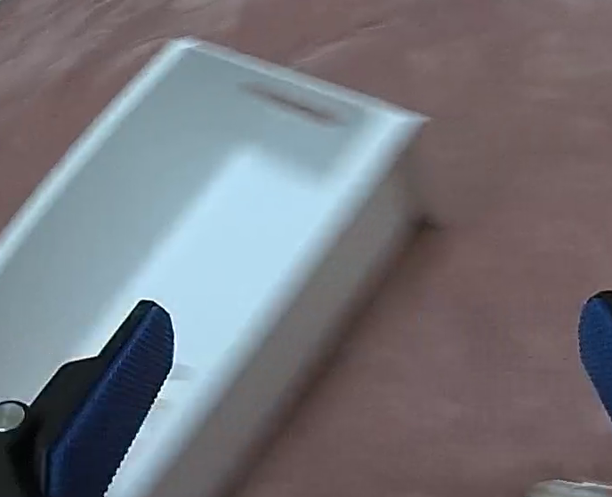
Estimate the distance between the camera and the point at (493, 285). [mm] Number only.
288

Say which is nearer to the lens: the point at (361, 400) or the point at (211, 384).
point at (211, 384)

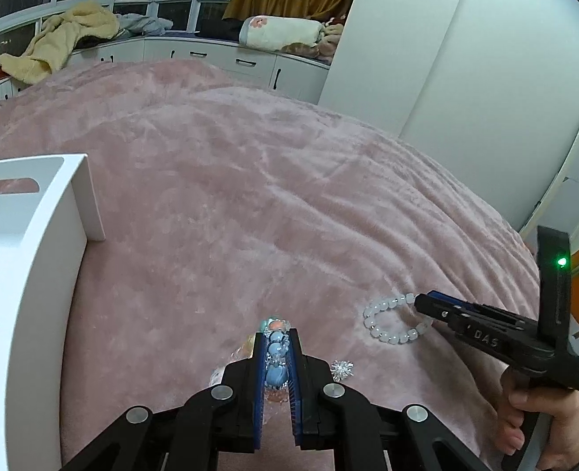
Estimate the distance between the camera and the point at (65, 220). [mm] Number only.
145

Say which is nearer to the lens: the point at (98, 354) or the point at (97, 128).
point at (98, 354)

